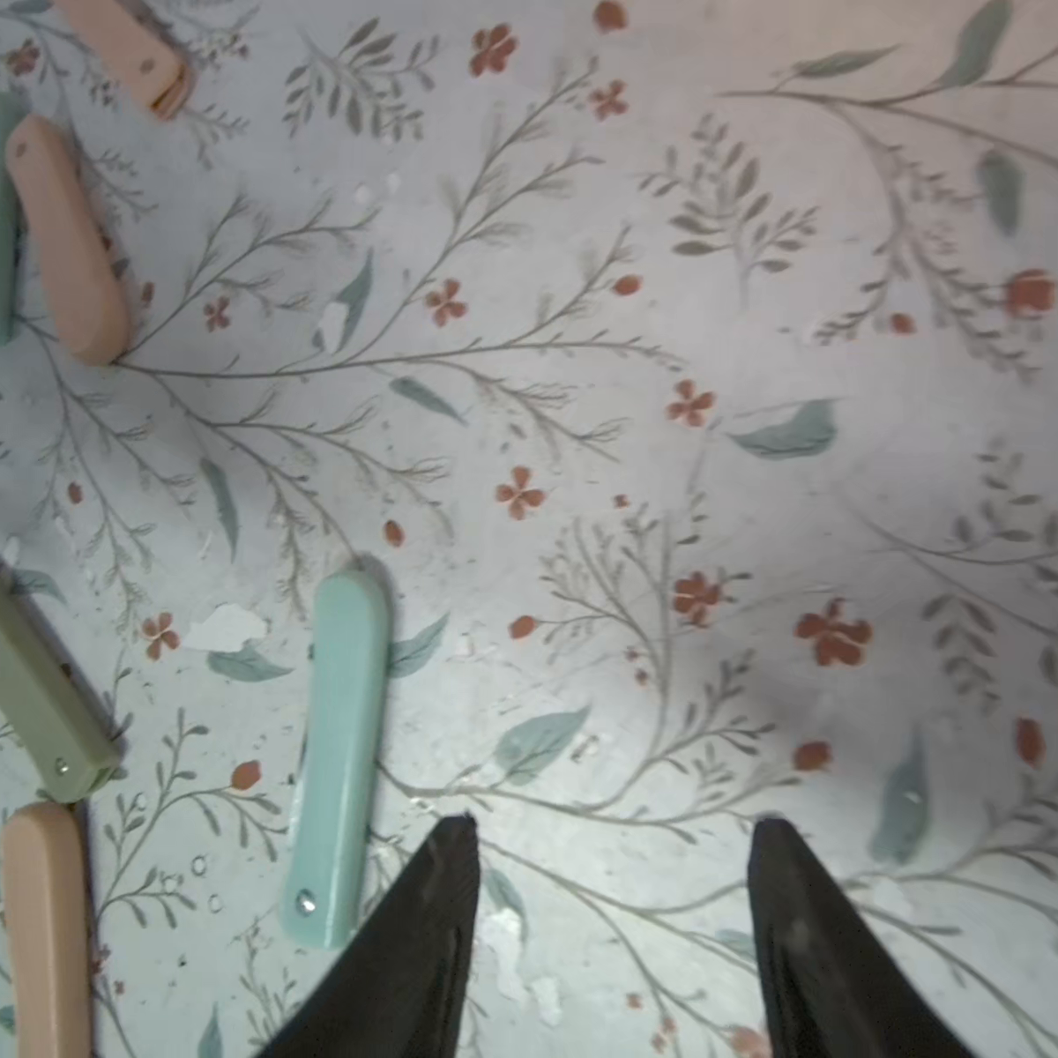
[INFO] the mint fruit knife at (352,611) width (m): 0.02
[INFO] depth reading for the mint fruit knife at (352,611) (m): 0.17
